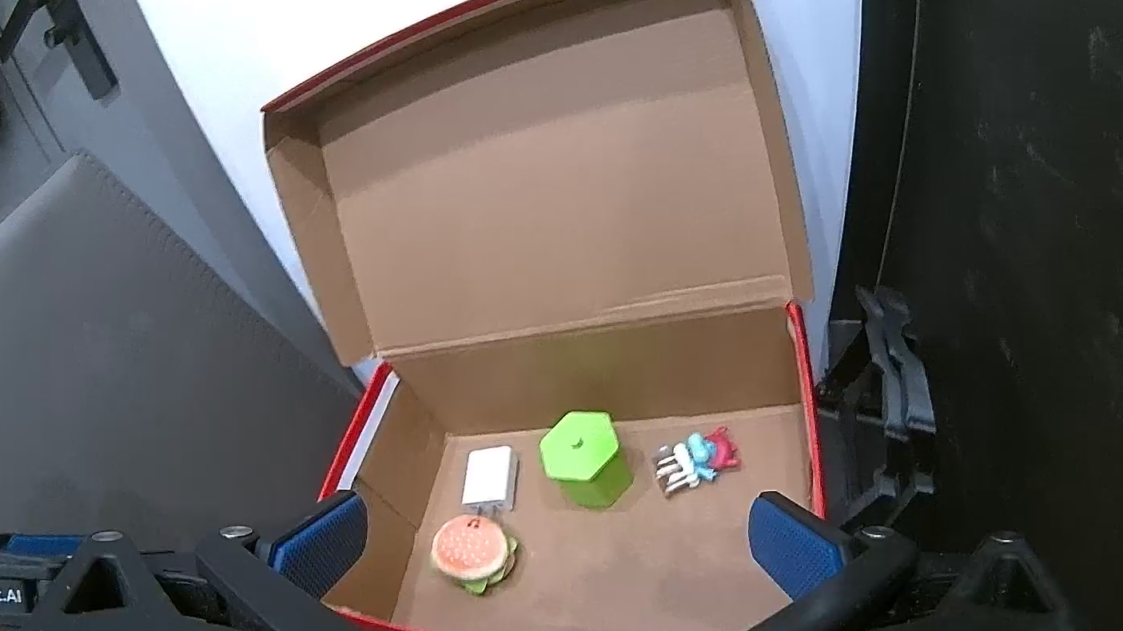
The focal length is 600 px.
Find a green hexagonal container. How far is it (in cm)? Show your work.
Position in the image: (580, 450)
Edges: (565, 413), (601, 508)
Size in pixels = √((601 − 565)² + (508 − 413)²) = 102 px
Real size ≈ 6.9 cm
Distance from the camera = focal length × real size ÷ size in pixels = 600 × 6.9 ÷ 102 = 40.6 cm
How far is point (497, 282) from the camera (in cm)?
38.5
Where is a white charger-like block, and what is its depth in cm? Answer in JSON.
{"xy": [491, 468], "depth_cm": 44.0}
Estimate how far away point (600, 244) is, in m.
0.352
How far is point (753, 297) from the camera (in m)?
0.330
